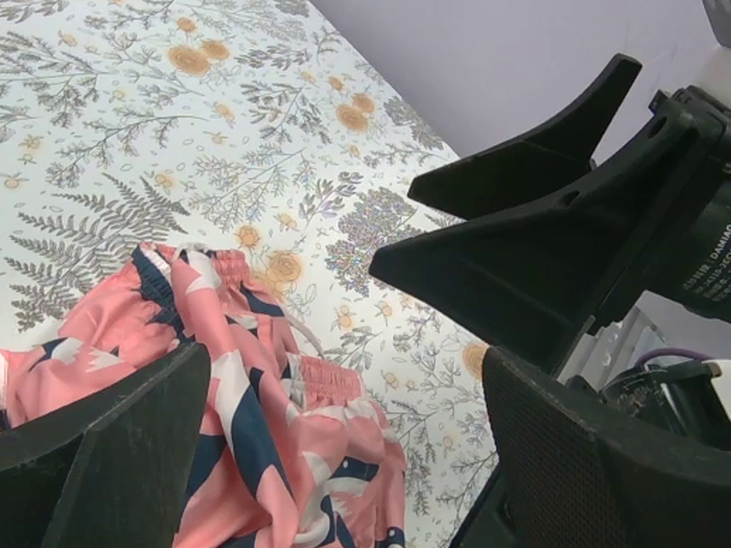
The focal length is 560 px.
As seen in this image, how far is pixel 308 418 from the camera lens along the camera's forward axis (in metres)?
0.282

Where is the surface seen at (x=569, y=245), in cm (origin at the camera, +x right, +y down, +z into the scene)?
(7.1, -1.0, 19.5)

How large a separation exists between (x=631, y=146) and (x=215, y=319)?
208mm

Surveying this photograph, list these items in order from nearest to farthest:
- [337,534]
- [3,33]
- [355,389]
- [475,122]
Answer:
[337,534] → [355,389] → [3,33] → [475,122]

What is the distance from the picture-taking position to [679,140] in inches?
6.50

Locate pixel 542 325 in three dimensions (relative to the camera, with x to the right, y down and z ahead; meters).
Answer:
(0.066, 0.019, 0.210)

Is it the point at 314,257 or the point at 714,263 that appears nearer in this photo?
the point at 714,263

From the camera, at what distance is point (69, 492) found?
0.075 m

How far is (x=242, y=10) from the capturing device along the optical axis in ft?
2.077

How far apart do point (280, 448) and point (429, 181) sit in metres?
0.158

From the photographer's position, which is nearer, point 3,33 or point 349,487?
point 349,487

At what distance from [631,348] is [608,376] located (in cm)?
7.4

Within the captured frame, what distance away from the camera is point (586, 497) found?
8.3 cm

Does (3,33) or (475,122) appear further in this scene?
(475,122)

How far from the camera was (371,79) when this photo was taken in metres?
0.693

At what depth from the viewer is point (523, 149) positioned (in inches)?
10.97

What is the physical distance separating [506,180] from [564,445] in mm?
213

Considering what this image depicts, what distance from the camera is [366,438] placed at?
0.370m

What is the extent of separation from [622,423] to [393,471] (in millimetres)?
301

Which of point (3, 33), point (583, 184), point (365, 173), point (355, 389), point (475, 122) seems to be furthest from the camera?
point (475, 122)

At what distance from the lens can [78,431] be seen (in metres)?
0.084

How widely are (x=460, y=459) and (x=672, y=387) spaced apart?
0.166 m

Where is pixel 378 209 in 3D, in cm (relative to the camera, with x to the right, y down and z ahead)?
(1.2, -6.5, 56.4)
